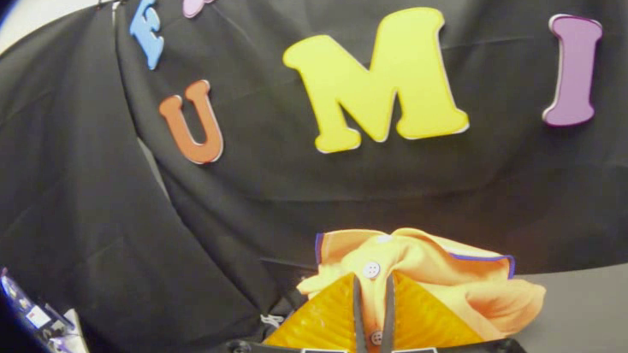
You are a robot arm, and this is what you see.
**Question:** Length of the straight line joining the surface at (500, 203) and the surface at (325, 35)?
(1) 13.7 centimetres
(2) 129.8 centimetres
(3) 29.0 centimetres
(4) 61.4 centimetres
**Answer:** 4

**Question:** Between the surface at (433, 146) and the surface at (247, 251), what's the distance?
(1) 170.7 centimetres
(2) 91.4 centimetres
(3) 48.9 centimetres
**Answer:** 2

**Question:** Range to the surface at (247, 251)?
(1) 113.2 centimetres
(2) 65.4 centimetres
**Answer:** 1

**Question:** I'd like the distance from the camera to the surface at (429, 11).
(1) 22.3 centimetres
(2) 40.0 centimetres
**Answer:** 2

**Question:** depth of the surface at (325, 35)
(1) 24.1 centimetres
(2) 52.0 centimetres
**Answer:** 2

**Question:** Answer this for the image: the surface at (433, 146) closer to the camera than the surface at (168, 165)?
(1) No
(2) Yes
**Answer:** 2

